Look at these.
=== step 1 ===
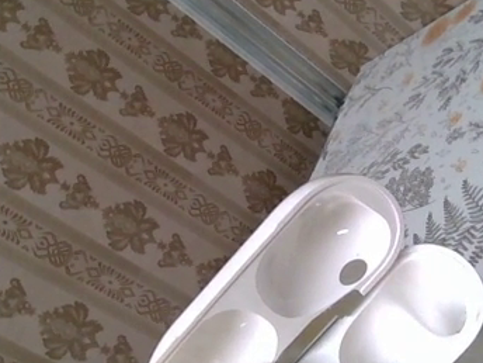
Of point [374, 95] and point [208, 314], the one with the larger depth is point [374, 95].
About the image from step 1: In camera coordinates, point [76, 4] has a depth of 71 centimeters.
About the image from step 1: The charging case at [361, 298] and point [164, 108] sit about 66 centimeters from each other.
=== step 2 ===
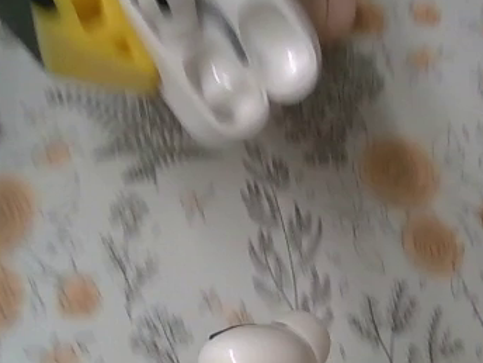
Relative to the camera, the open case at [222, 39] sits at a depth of 16 centimeters.
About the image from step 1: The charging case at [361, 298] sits 10 centimeters from the camera.
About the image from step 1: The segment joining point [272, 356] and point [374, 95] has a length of 62 centimeters.
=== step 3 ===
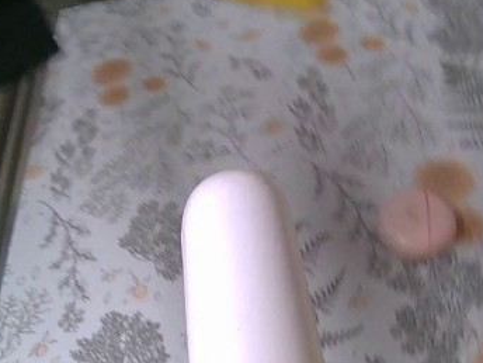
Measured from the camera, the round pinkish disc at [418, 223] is 34 centimeters away.
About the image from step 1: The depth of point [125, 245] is 66 centimeters.
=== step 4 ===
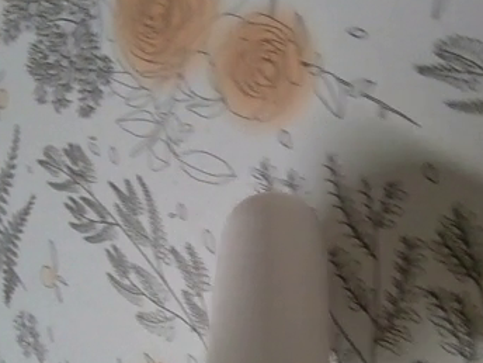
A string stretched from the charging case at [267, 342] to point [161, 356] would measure 8 centimeters.
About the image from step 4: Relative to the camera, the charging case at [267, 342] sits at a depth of 9 centimeters.
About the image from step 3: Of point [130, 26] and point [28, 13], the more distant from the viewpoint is point [130, 26].
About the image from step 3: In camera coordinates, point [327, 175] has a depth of 41 centimeters.
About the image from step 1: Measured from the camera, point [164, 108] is 73 centimeters away.
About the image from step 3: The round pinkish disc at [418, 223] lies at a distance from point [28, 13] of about 26 centimeters.
